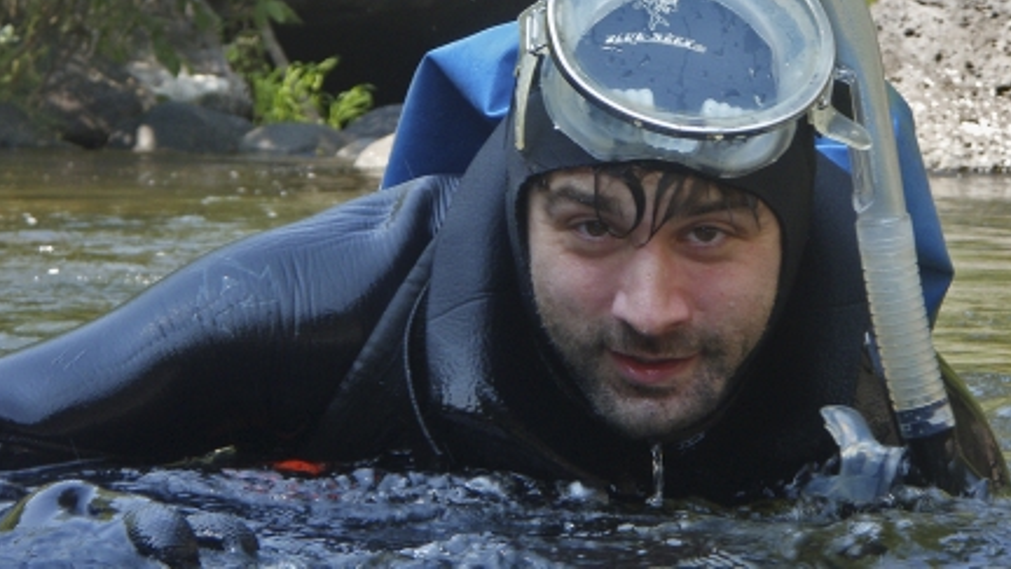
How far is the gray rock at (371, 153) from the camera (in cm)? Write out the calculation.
Edge pixels: (392, 133), (363, 171)
Actual span ≈ 31.1 cm
Apparent span = √((392 - 363)² + (171 - 133)²) = 48 px
Focal length ≈ 1750 px
Distance from the camera = focal length · actual span / apparent span = 1750 · 31.1 / 48 = 1133.9 cm
